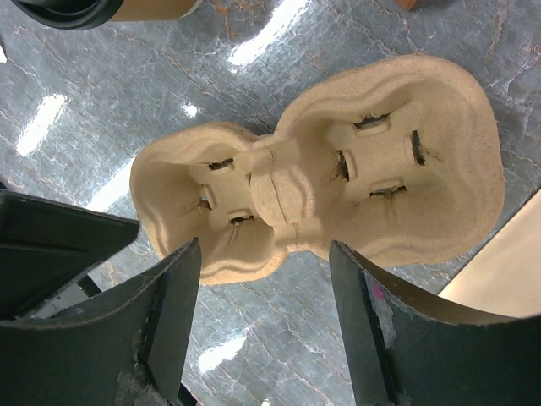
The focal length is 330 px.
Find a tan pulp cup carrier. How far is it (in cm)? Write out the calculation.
Position in the image: (380, 162)
Edges: (149, 237), (497, 135)
Apparent size = √((497 - 149)² + (237 - 135)²) = 363 px
Actual size ≈ 21.0 cm
Distance = focal length × actual size / apparent size = 330 × 21.0 / 363 = 19.1 cm
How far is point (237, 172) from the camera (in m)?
0.23
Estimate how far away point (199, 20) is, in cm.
22.3
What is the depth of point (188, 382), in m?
0.38
